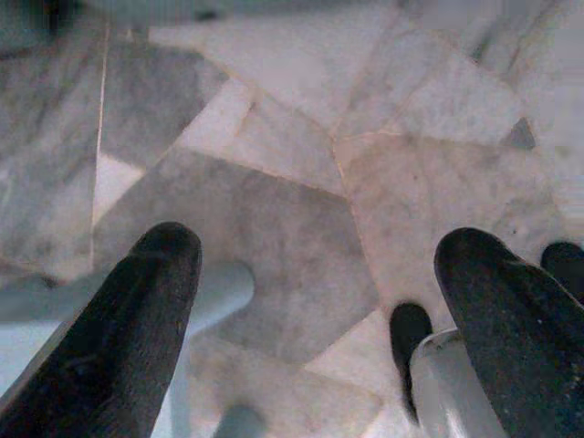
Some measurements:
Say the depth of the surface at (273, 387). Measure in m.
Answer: approx. 0.662 m
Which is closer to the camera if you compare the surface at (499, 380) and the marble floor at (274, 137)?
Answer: the surface at (499, 380)
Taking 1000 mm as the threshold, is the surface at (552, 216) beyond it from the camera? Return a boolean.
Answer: false
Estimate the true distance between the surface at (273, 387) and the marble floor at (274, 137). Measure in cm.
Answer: approx. 44.8 cm
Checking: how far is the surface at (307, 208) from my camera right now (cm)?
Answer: approx. 65.5 cm
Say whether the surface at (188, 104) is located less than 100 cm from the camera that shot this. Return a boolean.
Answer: true
